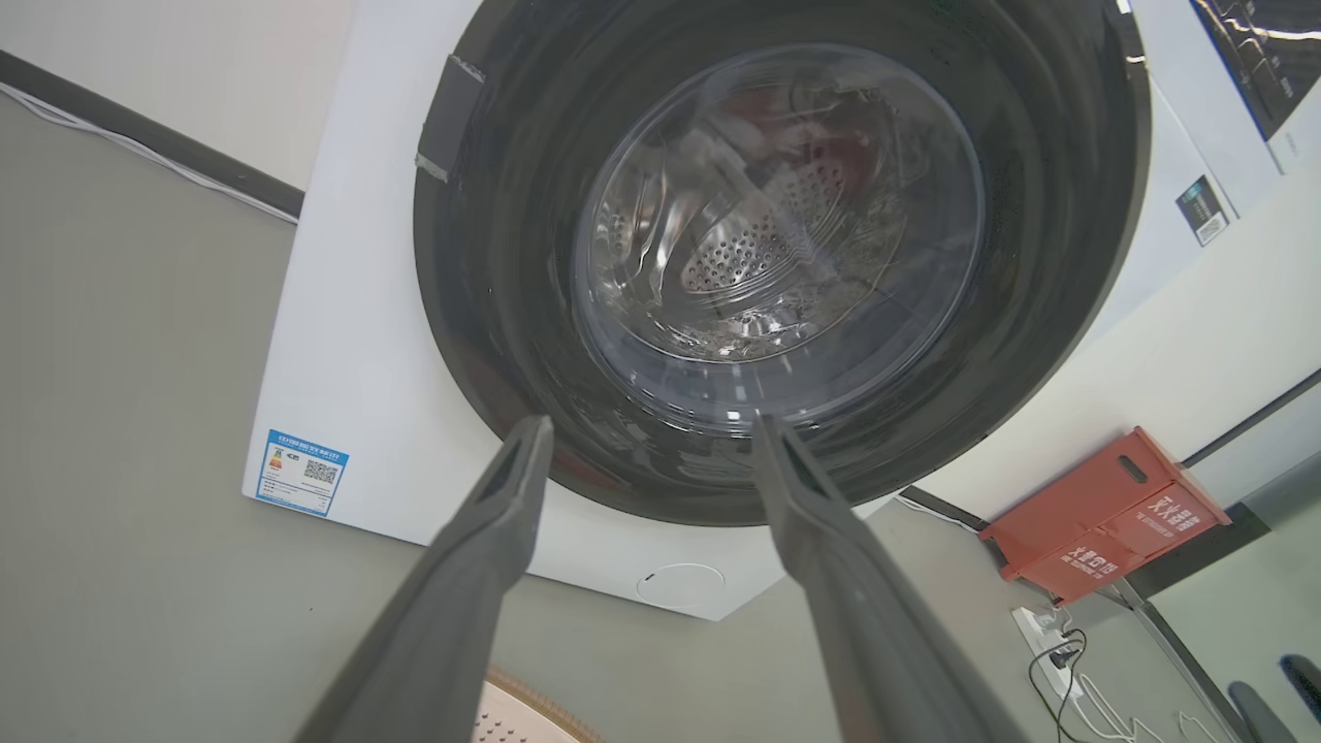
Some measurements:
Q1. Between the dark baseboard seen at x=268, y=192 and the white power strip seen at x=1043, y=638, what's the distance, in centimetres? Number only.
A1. 159.4

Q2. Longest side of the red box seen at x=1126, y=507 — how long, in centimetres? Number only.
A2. 43.3

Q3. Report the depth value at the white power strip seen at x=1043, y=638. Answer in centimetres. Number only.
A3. 96.6

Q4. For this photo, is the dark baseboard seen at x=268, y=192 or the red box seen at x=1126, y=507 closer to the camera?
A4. dark baseboard

